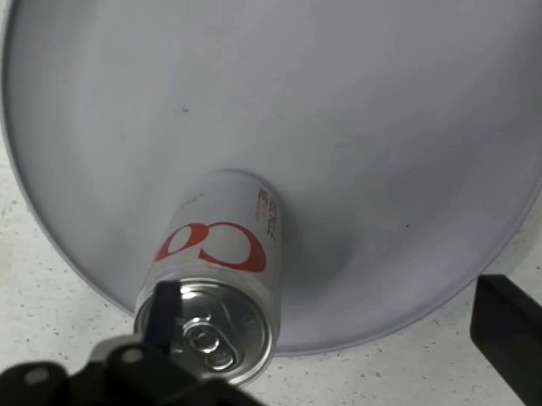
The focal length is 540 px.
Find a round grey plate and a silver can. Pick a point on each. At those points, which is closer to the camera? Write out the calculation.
Round grey plate: pixel (361, 87), depth ≈ 25.4 cm
Silver can: pixel (219, 250), depth ≈ 20.3 cm
Depths: 20.3 < 25.4
Closer: silver can
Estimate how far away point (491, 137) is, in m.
0.26
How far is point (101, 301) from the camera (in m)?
0.32
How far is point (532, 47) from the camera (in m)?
0.24
